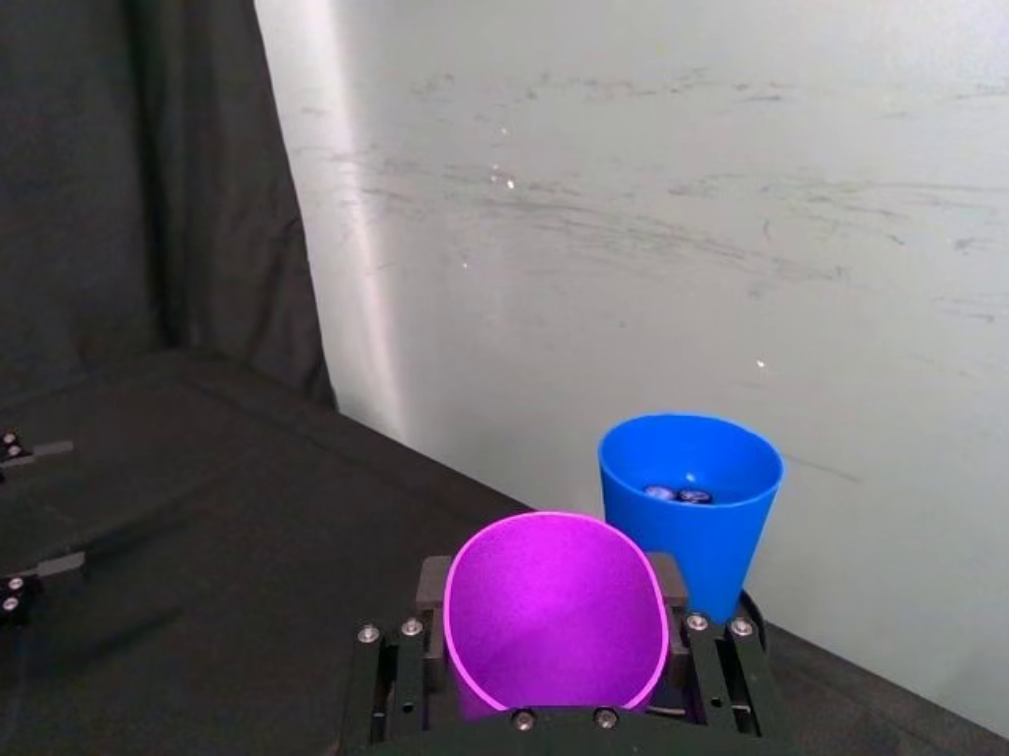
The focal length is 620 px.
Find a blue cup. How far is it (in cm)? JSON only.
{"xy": [667, 455], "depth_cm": 25.0}
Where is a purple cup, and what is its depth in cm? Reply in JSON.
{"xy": [555, 613], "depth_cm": 16.5}
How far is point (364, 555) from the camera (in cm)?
43.7
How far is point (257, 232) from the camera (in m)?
0.82
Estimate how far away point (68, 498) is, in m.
0.50
